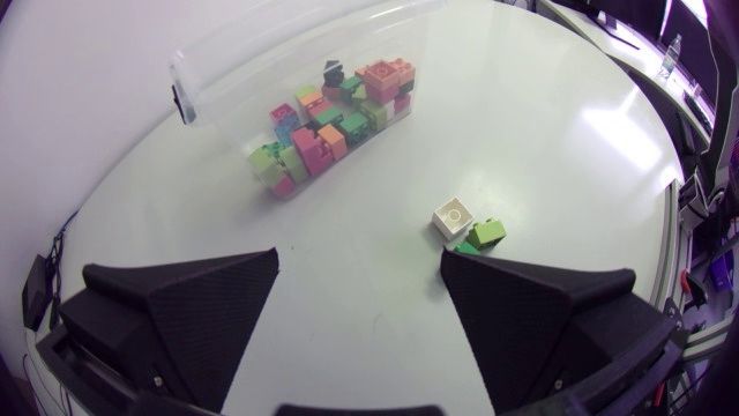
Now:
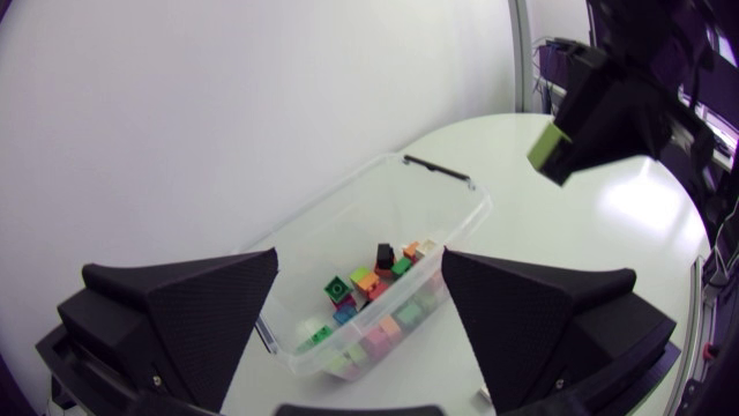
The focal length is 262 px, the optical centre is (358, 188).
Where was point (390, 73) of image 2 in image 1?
out of view
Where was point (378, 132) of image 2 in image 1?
out of view
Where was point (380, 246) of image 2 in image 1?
[329, 63]
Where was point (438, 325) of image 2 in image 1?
[386, 144]
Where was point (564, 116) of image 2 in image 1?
moved
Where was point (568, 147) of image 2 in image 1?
moved
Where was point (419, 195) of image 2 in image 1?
[374, 11]
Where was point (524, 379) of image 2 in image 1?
on the gripper
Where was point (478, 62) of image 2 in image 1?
out of view
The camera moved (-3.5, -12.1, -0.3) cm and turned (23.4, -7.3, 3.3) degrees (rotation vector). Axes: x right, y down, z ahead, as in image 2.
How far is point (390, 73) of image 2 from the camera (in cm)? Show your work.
Match in image 1: out of view, so can't triangulate
Estimated depth ≈ 68.1 cm
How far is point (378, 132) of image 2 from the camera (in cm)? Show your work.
Match in image 1: out of view, so can't triangulate
Estimated depth ≈ 72.2 cm
